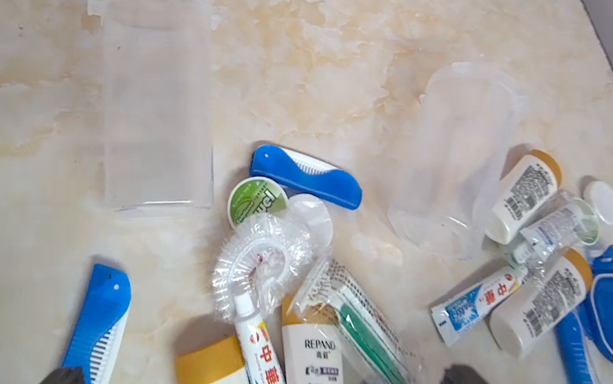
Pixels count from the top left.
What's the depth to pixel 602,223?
21.0 in.
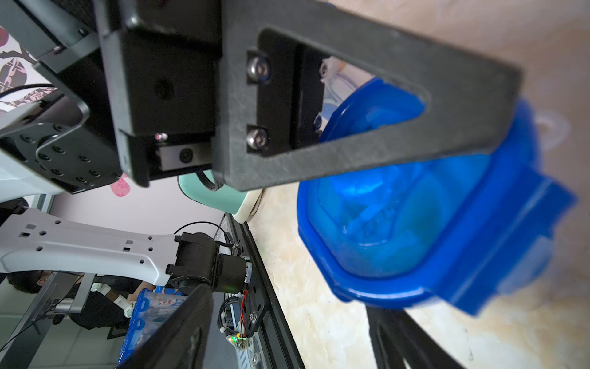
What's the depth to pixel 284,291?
12.8 in.
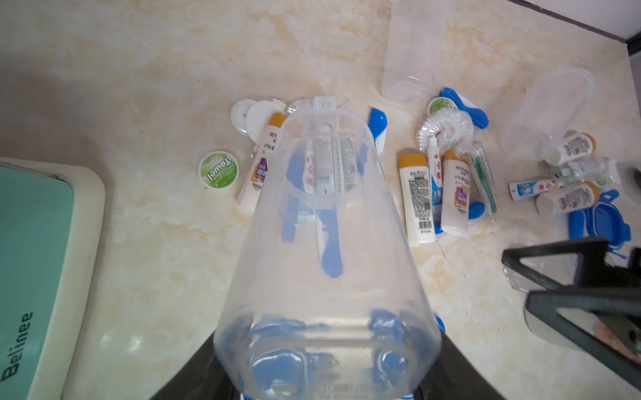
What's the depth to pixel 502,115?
16.0 in.
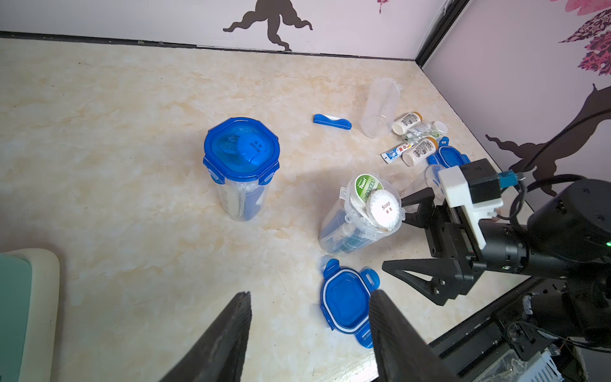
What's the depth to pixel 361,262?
14.9 in.
